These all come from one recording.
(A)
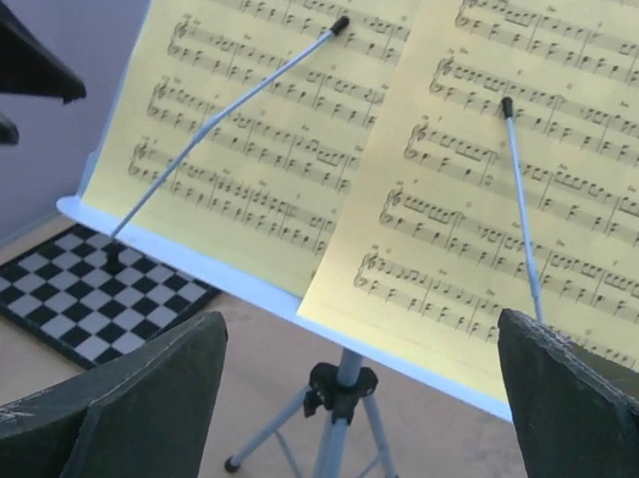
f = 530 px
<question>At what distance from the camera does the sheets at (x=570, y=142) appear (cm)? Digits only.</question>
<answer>29.2</answer>
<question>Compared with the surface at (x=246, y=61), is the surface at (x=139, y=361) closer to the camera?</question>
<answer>Yes</answer>
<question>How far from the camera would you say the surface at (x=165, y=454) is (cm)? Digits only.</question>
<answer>10.6</answer>
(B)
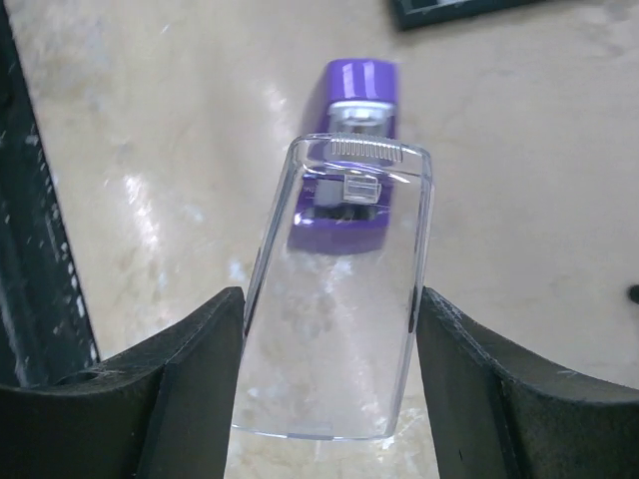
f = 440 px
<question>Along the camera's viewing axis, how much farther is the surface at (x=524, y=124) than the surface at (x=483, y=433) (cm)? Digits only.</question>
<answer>36.7</answer>
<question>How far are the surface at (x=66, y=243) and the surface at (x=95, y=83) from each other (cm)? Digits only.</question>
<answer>16.2</answer>
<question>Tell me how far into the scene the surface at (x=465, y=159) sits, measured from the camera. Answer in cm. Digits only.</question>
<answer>43.6</answer>
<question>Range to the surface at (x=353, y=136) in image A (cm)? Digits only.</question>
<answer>32.5</answer>
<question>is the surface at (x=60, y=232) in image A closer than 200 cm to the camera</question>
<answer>Yes</answer>
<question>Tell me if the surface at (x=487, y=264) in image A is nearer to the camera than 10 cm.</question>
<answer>No</answer>
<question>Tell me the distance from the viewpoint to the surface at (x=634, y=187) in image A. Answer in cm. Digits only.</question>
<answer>28.2</answer>
